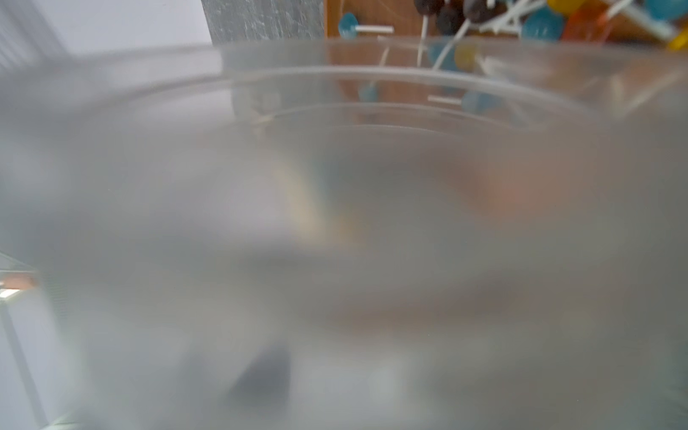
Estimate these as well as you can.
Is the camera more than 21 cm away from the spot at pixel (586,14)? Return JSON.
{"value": false}
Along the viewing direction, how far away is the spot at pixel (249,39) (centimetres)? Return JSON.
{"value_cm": 32.5}
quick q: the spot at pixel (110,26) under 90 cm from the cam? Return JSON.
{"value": true}
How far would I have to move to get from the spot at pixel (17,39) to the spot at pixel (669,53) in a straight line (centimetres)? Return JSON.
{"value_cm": 57.0}
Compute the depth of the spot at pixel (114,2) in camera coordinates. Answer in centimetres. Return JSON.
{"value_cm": 36.6}
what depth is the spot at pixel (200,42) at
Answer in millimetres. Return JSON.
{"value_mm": 456}
